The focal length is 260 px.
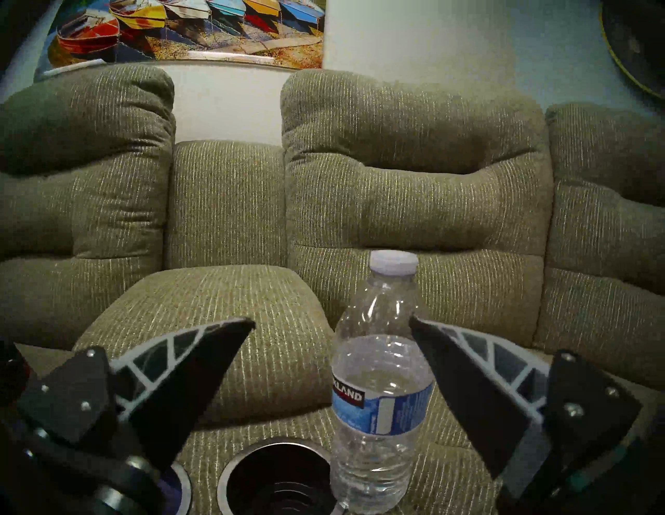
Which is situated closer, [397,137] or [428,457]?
[428,457]

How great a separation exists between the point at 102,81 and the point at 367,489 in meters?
0.80

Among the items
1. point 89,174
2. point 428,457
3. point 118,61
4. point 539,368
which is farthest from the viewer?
point 118,61

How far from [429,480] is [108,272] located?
615mm

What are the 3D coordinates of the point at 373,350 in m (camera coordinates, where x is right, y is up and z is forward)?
(0.025, -0.054, 0.137)

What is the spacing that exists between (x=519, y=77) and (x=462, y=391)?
1.83 meters

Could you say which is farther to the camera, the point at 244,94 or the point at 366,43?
the point at 366,43

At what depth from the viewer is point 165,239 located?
572mm

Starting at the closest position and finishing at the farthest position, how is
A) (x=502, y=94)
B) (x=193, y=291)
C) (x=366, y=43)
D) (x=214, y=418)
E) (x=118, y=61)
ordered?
(x=214, y=418)
(x=193, y=291)
(x=502, y=94)
(x=118, y=61)
(x=366, y=43)

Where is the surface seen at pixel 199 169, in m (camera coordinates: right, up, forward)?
(-0.324, 0.210, 0.608)

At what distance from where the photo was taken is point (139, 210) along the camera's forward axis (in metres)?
0.49

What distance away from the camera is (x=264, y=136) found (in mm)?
900

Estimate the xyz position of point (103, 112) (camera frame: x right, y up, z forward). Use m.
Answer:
(-0.477, 0.299, 0.430)

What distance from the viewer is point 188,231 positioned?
1.922 ft

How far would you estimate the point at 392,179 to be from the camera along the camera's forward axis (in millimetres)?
580

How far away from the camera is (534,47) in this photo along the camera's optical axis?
1.02m

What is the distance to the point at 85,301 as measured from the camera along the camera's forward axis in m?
0.41

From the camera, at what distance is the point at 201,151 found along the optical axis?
0.62 meters

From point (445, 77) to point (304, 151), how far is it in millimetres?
958

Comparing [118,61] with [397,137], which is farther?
[118,61]

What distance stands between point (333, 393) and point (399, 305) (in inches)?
2.82

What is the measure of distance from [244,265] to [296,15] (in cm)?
97.3

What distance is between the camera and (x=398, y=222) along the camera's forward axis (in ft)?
1.87
